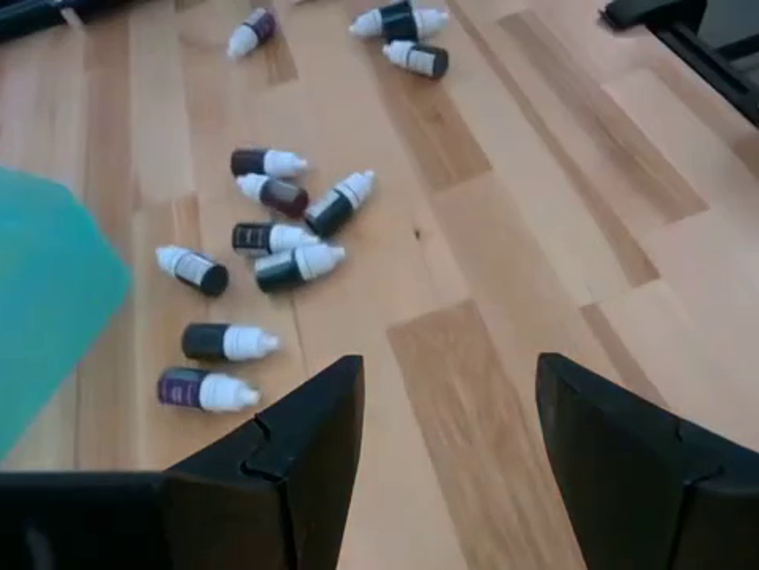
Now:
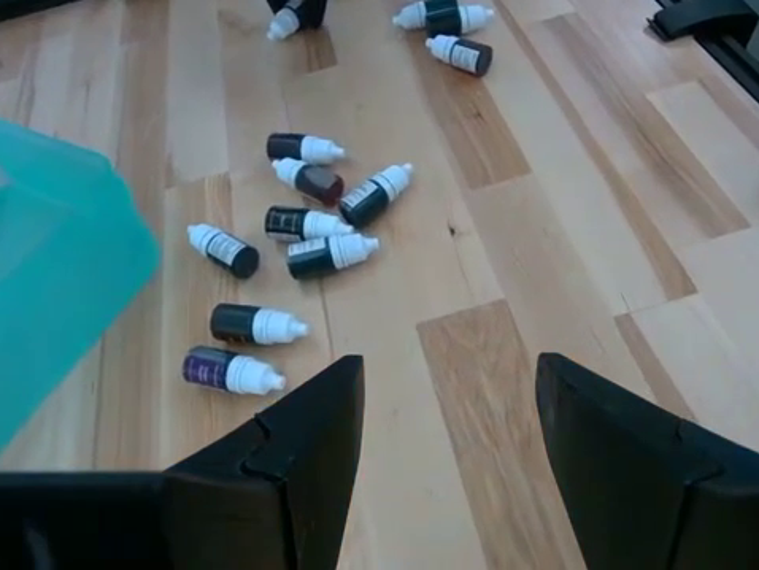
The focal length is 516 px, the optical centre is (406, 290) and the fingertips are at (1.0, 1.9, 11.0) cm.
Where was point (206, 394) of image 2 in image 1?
[182, 414]
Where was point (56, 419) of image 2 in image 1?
[36, 448]
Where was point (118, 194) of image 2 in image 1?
[82, 224]
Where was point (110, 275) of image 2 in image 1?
[79, 303]
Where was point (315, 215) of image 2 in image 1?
[280, 228]
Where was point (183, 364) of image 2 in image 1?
[157, 386]
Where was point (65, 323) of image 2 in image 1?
[38, 353]
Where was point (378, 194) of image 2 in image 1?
[341, 203]
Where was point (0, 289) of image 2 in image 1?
out of view
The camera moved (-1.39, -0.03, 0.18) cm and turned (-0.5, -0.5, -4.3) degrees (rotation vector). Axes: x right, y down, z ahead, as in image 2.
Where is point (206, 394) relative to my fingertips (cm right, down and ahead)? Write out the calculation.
Match in image 1: (182, 414)
Lens distortion: small
Corrected for the turn = (182, 414) rotated by (0.5, 0.5, 4.3) degrees = (179, 392)
Parallax in x = 179 - 206 = -27 px
Pixels from centre = 179 - 406 = -227 px
Depth = (focal length * move right - pixels from centre * move ahead) / parallax = (516 * (-1.39) - (-227) * 0.18) / (-27) = (-717.24 - (-40.86)) / (-27) = -676.38 / (-27) = 25.1 cm
Right of the camera = (x - centre x) * depth / focal length = (206 - 406) * 25.1 / 516 = -9.7 cm
Down from the camera = (y - centre y) * depth / focal length = (394 - 290) * 25.1 / 516 = 5.1 cm
Offset = (right, down, depth) - fingertips = (-9.7, 5.1, 25.1) - (1.0, 1.9, 11.0) = (-10.7, 3.2, 14.1) cm
If I closed now, would that point be between the fingertips? no
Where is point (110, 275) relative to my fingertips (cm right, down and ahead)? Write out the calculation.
Match in image 1: (79, 303)
Lens distortion: small
Corrected for the turn = (79, 303) rotated by (0.5, 0.5, 4.3) degrees = (85, 274)
Parallax in x = 85 - 110 = -25 px
Pixels from centre = 85 - 406 = -321 px
Depth = (focal length * move right - pixels from centre * move ahead) / parallax = (516 * (-1.39) - (-321) * 0.18) / (-25) = (-717.24 - (-57.78)) / (-25) = -659.46 / (-25) = 26.4 cm
Right of the camera: about -15.3 cm
Down from the camera: about -0.8 cm
Offset = (right, down, depth) - fingertips = (-15.3, -0.8, 26.4) - (1.0, 1.9, 11.0) = (-16.3, -2.7, 15.4) cm
If I closed now, would that point be between the fingertips? no
